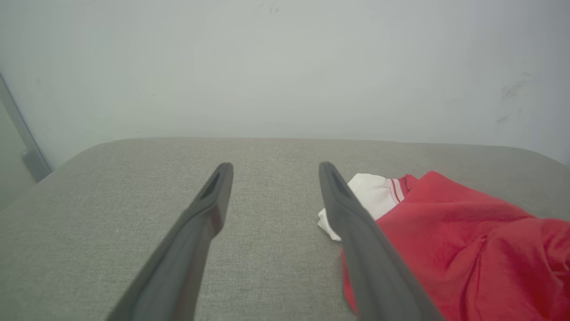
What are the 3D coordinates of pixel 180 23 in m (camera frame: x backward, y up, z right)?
(-0.498, 0.302, -0.239)

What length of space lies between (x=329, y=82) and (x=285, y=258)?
0.482m

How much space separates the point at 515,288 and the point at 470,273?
0.032 metres

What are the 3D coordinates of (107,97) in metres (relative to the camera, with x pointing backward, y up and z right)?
(-0.571, 0.150, -0.473)

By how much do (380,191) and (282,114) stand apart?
38.0 centimetres

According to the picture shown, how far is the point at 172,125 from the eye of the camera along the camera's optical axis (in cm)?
62.2

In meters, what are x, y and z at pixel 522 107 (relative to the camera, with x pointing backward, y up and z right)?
(-0.647, 0.147, 0.761)

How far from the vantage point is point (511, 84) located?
0.609m

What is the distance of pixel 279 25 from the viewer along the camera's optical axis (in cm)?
51.1

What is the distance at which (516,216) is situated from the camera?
0.206m

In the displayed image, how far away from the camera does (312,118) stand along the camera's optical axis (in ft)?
2.074

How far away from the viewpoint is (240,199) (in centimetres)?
29.2

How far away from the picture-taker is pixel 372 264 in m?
0.059

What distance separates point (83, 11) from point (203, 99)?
32.4cm

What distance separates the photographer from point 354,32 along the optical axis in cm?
52.6

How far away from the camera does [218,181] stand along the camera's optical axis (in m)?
0.090

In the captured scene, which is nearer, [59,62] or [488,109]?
[59,62]

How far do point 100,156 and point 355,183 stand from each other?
1.466 feet

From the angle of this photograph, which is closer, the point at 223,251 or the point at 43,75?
the point at 223,251

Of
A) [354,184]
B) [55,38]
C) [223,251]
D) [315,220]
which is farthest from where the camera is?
[55,38]

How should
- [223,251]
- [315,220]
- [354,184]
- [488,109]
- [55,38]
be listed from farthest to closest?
[488,109] > [55,38] > [354,184] > [315,220] > [223,251]

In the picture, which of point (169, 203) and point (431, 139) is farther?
point (431, 139)

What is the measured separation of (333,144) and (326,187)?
38.5cm
